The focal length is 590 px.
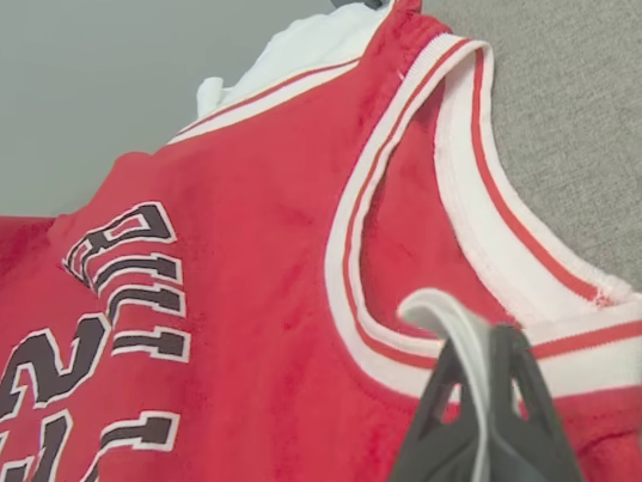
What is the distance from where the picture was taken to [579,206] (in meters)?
0.159

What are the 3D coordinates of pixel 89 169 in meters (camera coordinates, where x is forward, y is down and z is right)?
(0.908, -0.095, -0.306)

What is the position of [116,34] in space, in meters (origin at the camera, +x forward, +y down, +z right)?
(0.754, -0.230, -0.222)

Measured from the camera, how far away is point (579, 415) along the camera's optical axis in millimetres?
116

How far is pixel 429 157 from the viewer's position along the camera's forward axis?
20.9 cm

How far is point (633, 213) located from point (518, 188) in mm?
40

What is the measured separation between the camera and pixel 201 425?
0.645 feet

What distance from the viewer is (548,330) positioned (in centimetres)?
12.9

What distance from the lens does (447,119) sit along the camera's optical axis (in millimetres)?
217

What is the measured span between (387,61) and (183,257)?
0.373 ft

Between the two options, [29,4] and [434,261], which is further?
[29,4]

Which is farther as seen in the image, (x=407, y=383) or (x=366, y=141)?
(x=366, y=141)

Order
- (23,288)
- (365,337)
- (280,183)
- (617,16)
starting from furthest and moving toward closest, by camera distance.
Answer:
(23,288)
(280,183)
(617,16)
(365,337)

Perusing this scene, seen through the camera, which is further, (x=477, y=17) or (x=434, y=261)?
(x=477, y=17)

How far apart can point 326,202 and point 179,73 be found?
605 millimetres

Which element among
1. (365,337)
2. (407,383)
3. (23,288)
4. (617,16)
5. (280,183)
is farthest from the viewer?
(23,288)

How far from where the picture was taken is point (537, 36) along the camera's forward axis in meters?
0.222

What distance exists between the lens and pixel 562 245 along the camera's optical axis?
15.1 cm

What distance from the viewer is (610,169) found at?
16.0 cm

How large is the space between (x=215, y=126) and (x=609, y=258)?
21.7 centimetres

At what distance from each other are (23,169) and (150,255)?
761 millimetres

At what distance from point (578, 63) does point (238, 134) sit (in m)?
0.156

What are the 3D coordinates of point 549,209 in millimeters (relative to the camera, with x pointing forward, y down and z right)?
(165, -10, 65)
